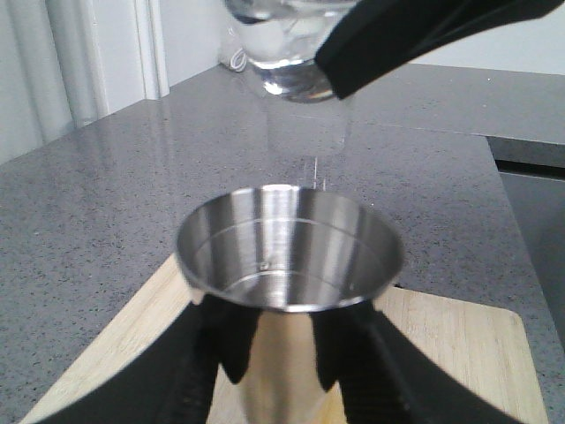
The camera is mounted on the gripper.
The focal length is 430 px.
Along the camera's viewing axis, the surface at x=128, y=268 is 38.2 cm out.
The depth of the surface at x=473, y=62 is 125.4 cm.
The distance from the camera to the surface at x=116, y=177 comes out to 54.2 cm.
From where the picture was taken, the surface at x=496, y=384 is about 26.9 cm away.
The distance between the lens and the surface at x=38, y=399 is 26.4 cm.
